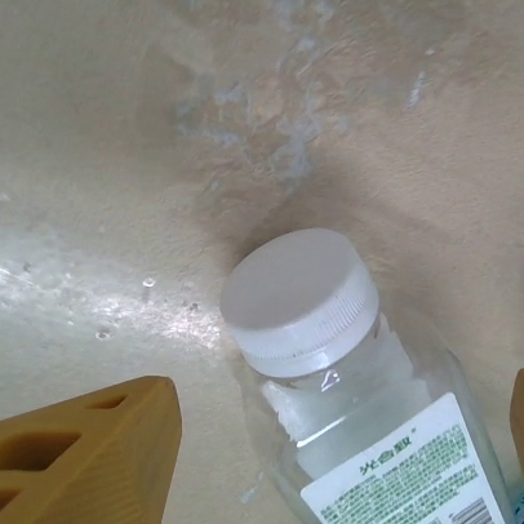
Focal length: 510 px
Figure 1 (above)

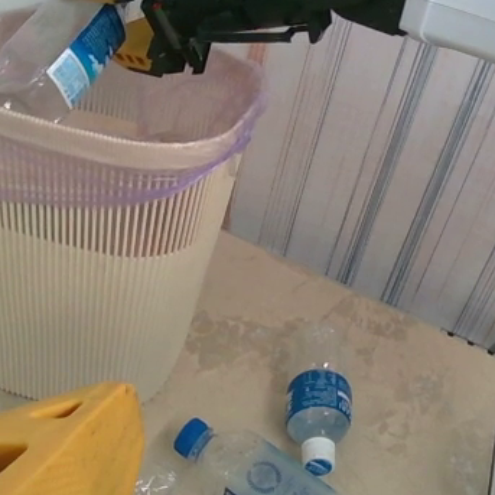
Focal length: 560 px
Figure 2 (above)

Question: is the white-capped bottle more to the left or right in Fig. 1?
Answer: right

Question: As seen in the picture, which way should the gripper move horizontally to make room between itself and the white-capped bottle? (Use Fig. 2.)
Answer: right

